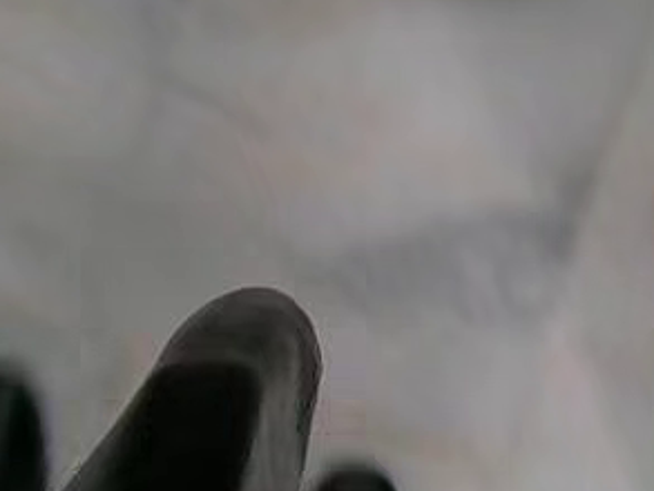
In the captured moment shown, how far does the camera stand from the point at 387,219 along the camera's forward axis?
2.120ft

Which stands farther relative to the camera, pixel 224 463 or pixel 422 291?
pixel 422 291

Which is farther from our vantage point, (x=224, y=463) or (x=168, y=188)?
(x=168, y=188)

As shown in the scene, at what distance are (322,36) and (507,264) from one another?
0.21m

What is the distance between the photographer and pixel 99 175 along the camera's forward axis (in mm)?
675

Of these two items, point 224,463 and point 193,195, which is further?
point 193,195

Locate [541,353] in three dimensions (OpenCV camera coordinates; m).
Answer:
(0.151, 0.076, 0.626)

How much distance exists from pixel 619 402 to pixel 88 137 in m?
0.43

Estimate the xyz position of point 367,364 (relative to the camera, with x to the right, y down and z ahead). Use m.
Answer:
(0.030, 0.085, 0.640)

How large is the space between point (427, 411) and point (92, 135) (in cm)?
31.7

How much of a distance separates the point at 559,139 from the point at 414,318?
16.2cm

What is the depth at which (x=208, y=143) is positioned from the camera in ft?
2.19

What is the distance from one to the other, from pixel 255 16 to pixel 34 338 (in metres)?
0.29

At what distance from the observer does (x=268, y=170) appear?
0.66m

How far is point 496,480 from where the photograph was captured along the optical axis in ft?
2.04

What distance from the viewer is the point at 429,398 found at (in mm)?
633

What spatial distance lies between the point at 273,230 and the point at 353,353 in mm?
105

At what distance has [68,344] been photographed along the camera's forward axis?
0.67 m

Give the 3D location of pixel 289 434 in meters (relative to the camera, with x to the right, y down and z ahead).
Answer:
(-0.003, 0.017, 0.081)

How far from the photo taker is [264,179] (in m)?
0.66

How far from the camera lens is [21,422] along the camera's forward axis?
23.72 inches
